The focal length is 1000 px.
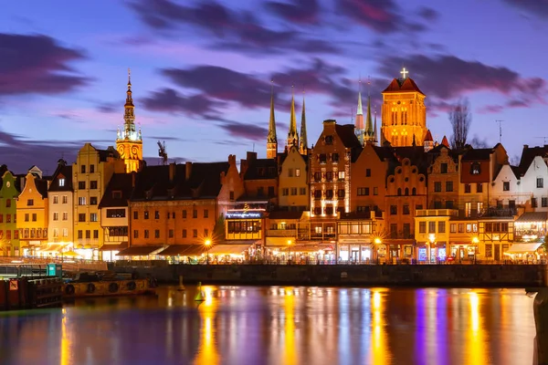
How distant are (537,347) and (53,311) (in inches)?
2047

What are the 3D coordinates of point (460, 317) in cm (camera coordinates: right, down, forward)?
(1153, 832, 6178)

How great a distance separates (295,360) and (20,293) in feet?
99.1

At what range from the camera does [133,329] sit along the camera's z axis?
57594 millimetres

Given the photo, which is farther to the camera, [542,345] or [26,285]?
[26,285]

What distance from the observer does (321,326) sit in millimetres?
58688

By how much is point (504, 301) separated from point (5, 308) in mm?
34918

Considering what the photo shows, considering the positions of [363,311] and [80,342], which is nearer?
[80,342]

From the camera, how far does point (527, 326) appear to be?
2259 inches

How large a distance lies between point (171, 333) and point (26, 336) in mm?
7895

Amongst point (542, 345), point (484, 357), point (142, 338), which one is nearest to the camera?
point (542, 345)

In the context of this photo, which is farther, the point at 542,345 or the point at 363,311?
the point at 363,311

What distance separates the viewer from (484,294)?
7750 cm

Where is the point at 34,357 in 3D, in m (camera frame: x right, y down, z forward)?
(-11.40, 8.32, 47.59)

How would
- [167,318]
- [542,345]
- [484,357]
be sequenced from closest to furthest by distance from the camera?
[542,345]
[484,357]
[167,318]

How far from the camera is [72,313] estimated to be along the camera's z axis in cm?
6769

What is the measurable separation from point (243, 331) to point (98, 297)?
1030 inches

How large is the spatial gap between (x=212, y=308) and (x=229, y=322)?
905 centimetres

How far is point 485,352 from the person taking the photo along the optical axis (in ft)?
153

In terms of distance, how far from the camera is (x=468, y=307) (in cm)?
6781

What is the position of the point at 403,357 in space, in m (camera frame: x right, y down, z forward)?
(5.89, 7.98, 45.62)

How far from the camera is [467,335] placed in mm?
53562

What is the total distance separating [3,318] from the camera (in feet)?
209
